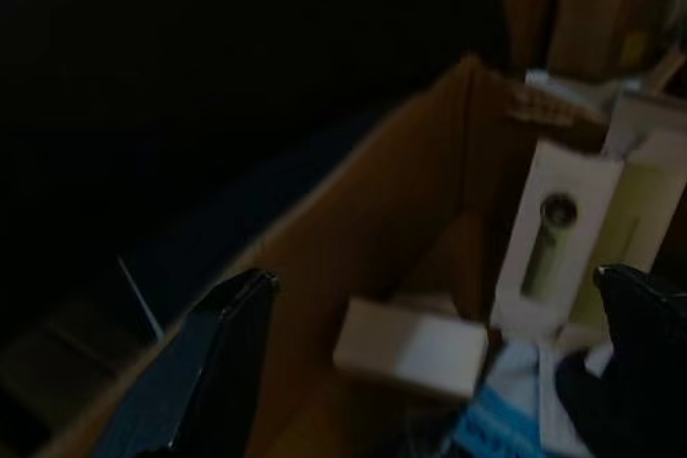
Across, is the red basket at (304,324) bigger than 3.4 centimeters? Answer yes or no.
Can't see any red basket.
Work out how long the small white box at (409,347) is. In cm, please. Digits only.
9.4
